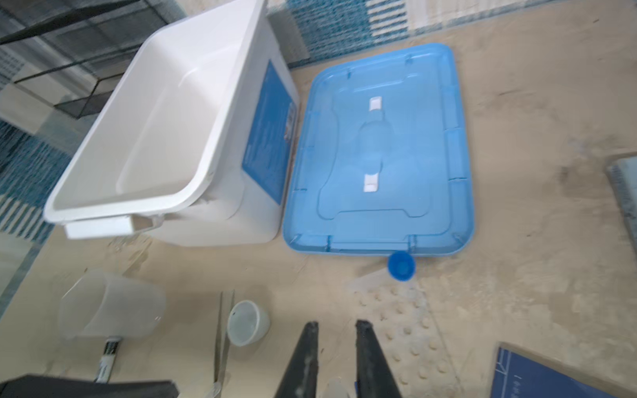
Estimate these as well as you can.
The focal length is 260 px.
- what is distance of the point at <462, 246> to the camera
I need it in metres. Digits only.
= 0.274
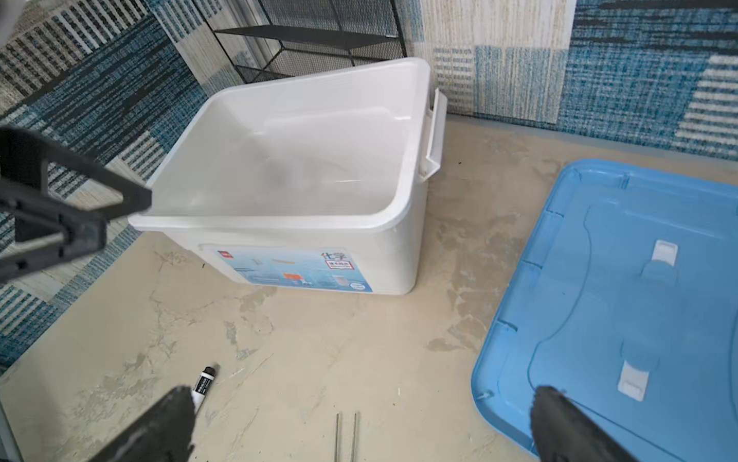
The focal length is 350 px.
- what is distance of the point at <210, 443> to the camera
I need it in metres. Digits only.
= 0.398
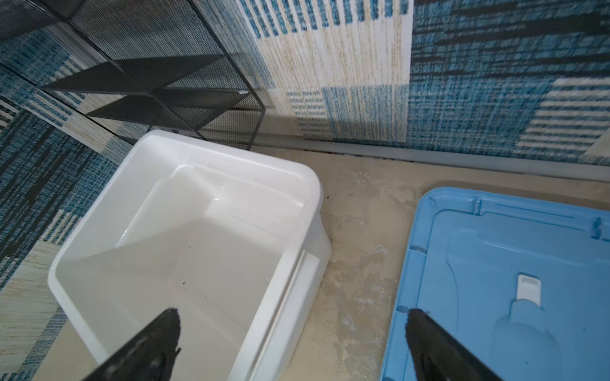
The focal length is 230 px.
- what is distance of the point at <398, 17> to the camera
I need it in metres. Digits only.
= 0.260
